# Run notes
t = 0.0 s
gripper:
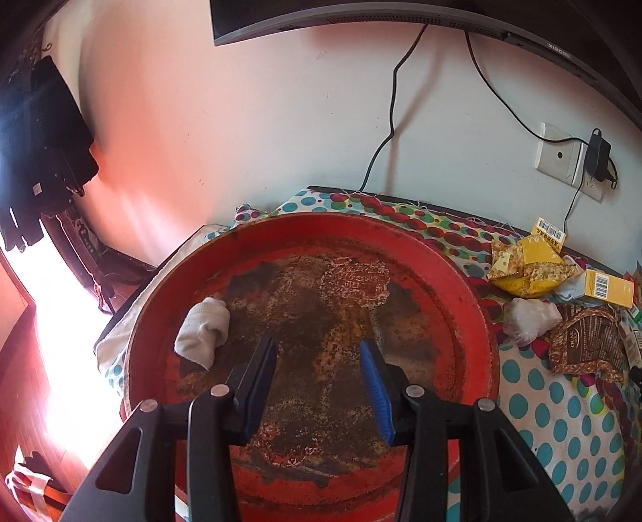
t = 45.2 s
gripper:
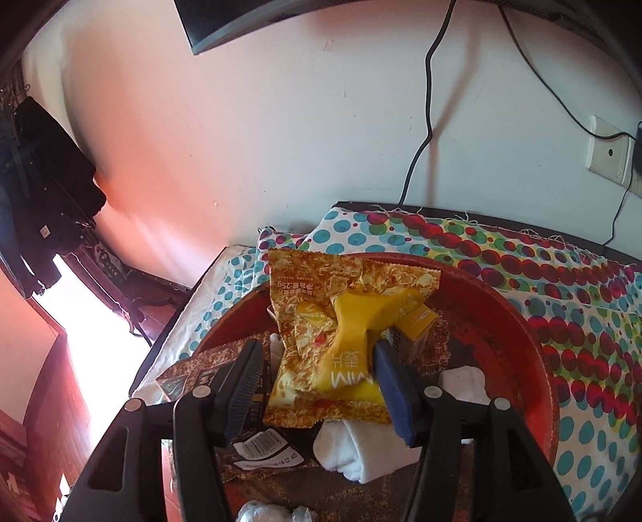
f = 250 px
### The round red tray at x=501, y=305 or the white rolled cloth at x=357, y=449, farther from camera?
The round red tray.

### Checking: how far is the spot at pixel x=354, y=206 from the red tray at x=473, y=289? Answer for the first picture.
23.5 cm.

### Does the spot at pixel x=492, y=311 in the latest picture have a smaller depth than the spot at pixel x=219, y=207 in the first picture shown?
Yes.

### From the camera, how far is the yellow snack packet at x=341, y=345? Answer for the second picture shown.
12.4 cm.

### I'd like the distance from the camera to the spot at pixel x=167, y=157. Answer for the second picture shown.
47.9 cm.

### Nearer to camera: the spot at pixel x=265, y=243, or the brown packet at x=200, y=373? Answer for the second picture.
The brown packet at x=200, y=373.

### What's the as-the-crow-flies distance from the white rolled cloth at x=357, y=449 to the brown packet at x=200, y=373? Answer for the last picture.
12.5 cm.

